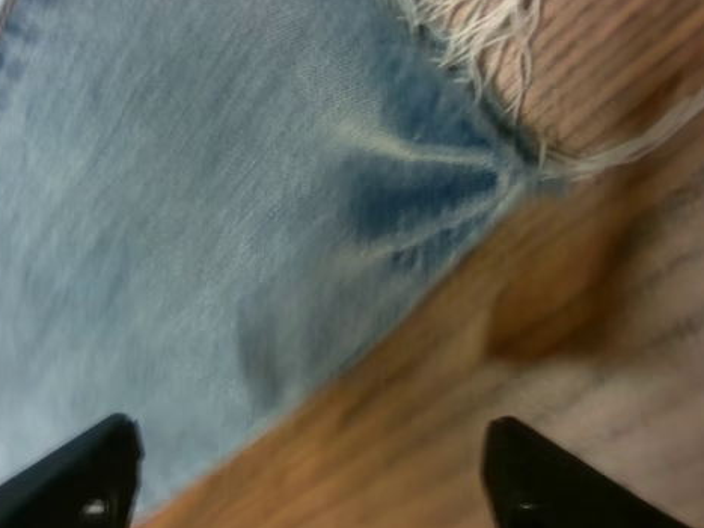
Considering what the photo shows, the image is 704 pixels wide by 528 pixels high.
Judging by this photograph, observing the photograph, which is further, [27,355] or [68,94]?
[27,355]

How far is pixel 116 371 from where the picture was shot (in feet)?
0.533

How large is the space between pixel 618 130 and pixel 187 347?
12.3cm

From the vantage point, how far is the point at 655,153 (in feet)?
0.291

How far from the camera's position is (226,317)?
13.6cm

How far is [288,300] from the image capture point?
0.127 m

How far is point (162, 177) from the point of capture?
126 millimetres

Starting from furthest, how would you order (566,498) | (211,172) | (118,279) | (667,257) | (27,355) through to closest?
(27,355), (118,279), (211,172), (667,257), (566,498)

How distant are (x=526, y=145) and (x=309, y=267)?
0.056 metres

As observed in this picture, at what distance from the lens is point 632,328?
0.100 m

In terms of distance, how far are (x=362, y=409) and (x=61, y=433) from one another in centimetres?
13.9

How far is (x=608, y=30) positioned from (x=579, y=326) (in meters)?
0.055

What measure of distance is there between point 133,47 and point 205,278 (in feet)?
0.202

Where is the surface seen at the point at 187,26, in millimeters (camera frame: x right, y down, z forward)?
(-38, -55, 109)

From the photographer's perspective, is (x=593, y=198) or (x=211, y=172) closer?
(x=593, y=198)

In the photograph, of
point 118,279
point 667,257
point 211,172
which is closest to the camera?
point 667,257

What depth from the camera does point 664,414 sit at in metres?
0.104

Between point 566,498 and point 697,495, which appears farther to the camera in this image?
point 697,495

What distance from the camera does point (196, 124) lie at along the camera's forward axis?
0.117 metres

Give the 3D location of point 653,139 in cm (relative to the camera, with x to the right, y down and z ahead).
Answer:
(5.2, -2.1, 8.8)

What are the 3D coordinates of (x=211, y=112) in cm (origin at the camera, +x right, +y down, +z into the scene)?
(-3.4, -3.6, 11.5)

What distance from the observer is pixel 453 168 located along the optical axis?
10.1cm

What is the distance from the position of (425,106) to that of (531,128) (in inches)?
0.79
